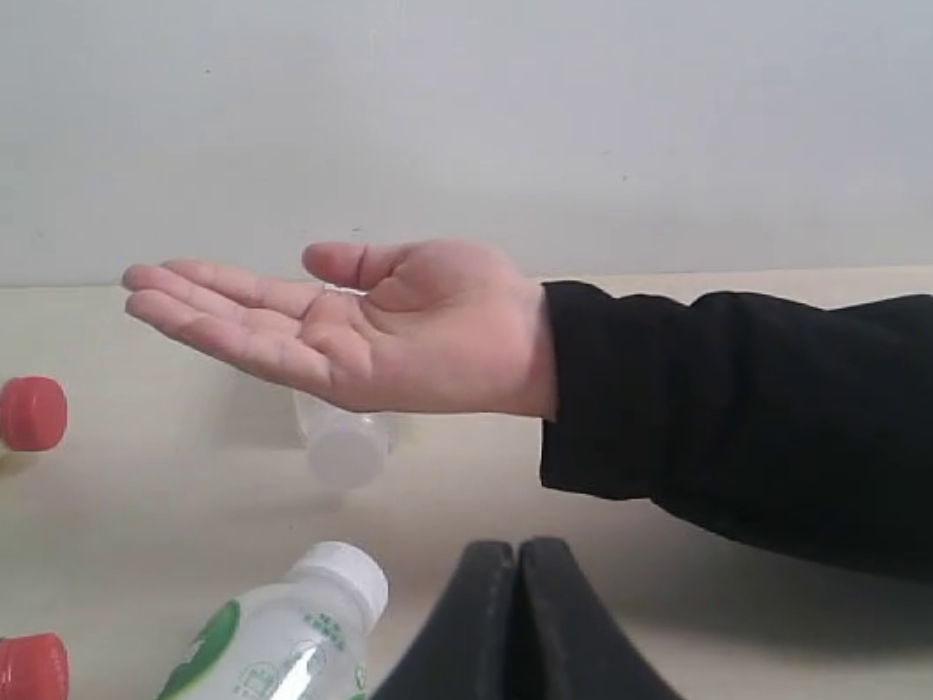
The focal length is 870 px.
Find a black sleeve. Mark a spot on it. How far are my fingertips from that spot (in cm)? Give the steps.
Where the fingertips would meet: at (517, 605), depth ≈ 12.0 cm
Black sleeve: at (889, 436), depth ≈ 31.1 cm
Forward = object depth − fingertip depth = 31.1 − 12.0 = 19.1 cm
Right of the fingertips ≈ 13.5 cm
Down from the fingertips ≈ -0.7 cm
Total distance = √(forward² + right² + down²) = √(19.1² + 13.5² + (-0.7)²) = 23.4 cm
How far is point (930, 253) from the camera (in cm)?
70.6
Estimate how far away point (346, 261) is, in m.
0.356
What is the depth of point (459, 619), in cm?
9.3
